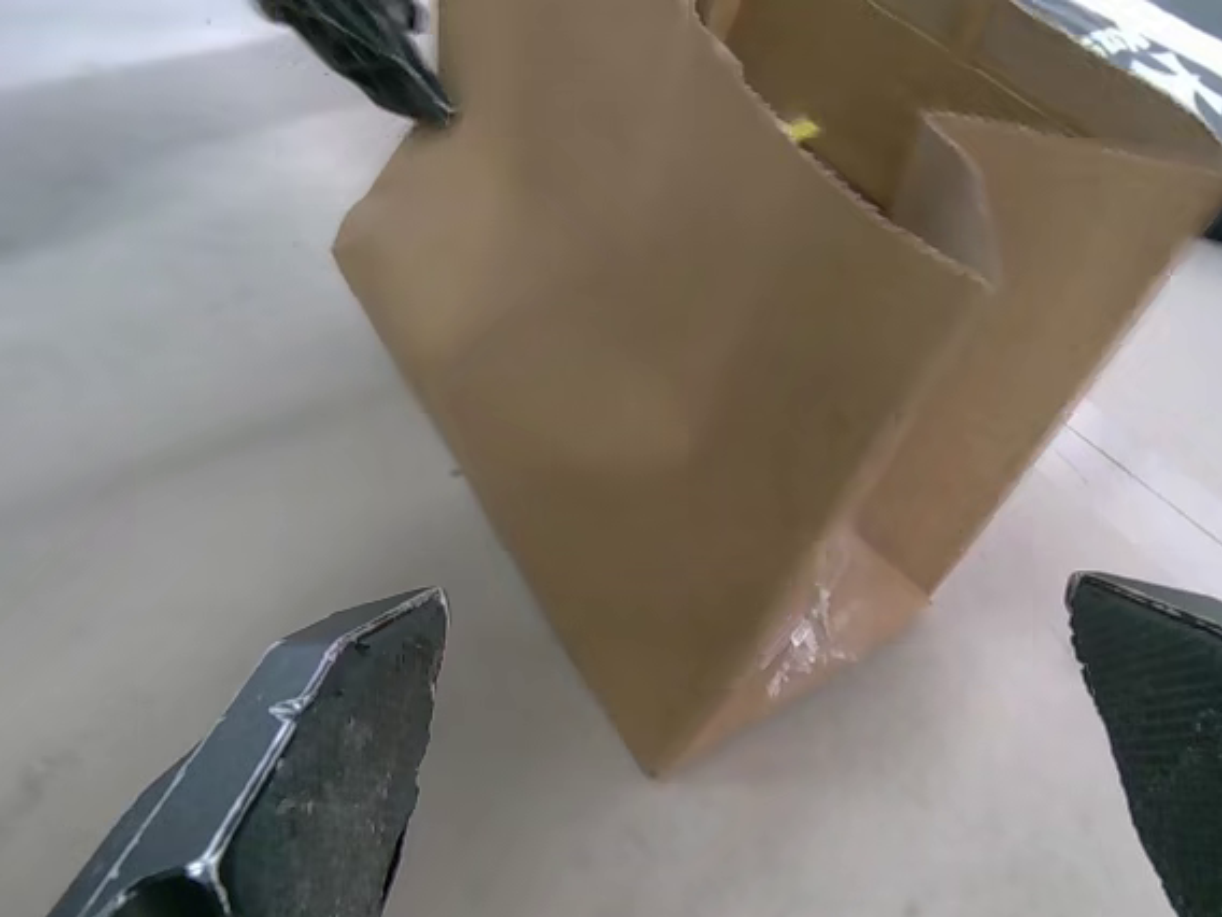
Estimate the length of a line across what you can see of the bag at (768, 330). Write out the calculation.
Physical size ≈ 18.2 cm
Edges: (452, 97), (1001, 501)
Size in pixels = √((1001 − 452)² + (501 − 97)²) = 682 px
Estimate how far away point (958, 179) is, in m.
0.114
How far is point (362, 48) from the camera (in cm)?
23.2
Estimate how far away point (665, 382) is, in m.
0.170
